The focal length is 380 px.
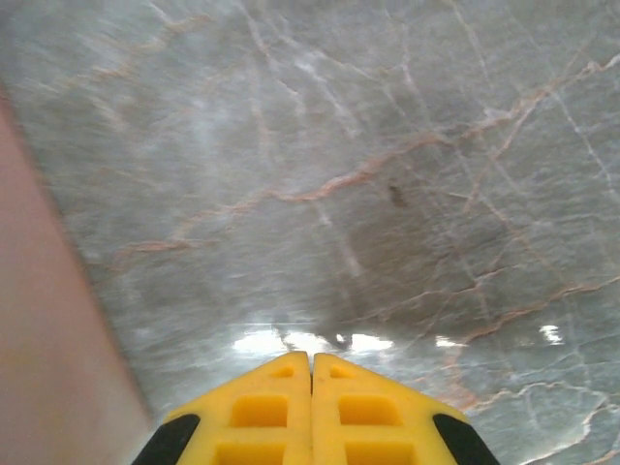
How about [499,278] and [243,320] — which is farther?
[243,320]

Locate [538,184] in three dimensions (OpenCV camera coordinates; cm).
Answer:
(5.4, -1.1, 9.1)

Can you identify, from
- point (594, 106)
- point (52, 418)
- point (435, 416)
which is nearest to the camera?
point (435, 416)

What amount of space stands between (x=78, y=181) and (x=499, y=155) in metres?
0.13

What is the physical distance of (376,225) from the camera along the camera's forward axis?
0.336ft

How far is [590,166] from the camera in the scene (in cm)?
8.7

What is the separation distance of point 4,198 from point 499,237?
0.469 ft

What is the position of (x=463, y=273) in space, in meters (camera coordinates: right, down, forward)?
(0.039, 0.012, 0.100)

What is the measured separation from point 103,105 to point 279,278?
0.247 feet

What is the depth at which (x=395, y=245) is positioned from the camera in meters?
0.10

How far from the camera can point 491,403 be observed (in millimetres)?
106

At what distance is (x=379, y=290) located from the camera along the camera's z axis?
10.6 centimetres

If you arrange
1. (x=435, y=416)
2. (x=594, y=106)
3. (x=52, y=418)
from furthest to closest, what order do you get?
1. (x=52, y=418)
2. (x=594, y=106)
3. (x=435, y=416)

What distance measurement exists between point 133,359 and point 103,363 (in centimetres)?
1.0

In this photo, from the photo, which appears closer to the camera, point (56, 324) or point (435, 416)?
point (435, 416)

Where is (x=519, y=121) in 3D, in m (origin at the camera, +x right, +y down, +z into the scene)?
(0.049, -0.025, 0.089)

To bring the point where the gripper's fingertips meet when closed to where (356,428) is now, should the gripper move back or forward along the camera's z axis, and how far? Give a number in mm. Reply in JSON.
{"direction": "back", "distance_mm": 33}

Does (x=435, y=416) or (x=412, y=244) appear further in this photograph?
(x=412, y=244)

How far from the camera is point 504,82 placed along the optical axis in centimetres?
8.8

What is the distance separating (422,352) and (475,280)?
0.03 meters

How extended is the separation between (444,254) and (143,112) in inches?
3.74

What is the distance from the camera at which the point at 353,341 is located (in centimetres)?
11.2

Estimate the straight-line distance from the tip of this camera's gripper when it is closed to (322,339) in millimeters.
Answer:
21

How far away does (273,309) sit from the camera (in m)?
0.12

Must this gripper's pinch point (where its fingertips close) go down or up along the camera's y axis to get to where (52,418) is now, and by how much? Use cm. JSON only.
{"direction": "down", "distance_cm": 1.9}

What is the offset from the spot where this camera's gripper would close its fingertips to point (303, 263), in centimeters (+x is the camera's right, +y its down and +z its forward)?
(-0.3, -2.5, 1.7)

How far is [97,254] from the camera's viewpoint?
0.419 ft
